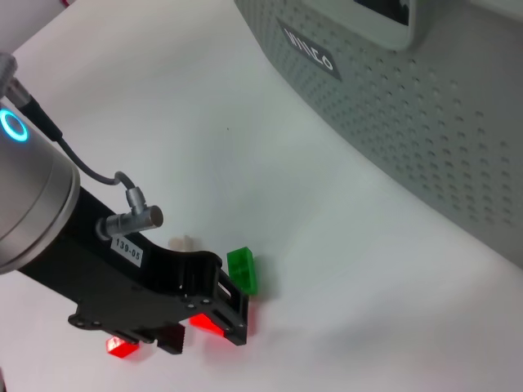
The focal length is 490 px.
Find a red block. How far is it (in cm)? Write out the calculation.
Position in the image: (118, 347)
Opposite edges: (106, 343), (132, 352)
Apparent span = sqrt((132 - 106)^2 + (352 - 343)^2) = 28 px
True span: about 1.9 cm
Distance = focal length * true span / apparent span = 490 * 1.9 / 28 = 33.2 cm
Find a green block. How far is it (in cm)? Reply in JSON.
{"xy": [240, 261], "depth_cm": 33.4}
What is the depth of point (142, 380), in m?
0.334
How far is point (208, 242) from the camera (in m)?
0.367
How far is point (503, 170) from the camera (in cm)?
19.5
